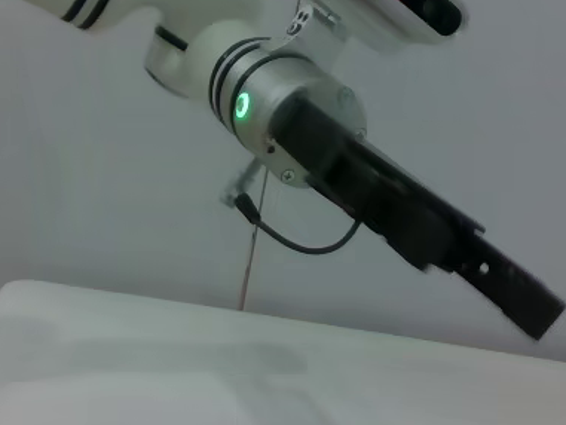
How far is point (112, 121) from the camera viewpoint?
0.807 metres

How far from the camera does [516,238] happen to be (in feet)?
2.865

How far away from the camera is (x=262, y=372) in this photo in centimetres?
73.7

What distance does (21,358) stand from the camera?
0.668 meters

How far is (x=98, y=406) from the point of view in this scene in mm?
627

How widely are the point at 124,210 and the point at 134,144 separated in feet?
0.209

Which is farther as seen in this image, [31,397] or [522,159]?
[522,159]

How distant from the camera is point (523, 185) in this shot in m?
0.859

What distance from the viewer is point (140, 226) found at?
0.839m

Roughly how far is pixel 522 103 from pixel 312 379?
319 millimetres

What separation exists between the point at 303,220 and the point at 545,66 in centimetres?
25.6

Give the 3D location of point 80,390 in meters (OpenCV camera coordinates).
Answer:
(-0.146, 0.129, 0.643)

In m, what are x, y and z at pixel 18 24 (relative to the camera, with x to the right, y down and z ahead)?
(-0.230, -0.164, 0.775)

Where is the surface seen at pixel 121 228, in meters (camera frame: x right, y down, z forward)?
(-0.152, 0.015, 0.838)

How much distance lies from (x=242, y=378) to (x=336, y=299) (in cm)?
18.4

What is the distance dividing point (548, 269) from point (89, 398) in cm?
47.0

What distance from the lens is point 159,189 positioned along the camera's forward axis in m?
0.830

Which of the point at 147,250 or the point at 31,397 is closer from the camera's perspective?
the point at 31,397

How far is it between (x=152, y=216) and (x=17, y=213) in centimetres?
12.6

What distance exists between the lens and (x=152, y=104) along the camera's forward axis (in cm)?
80.6
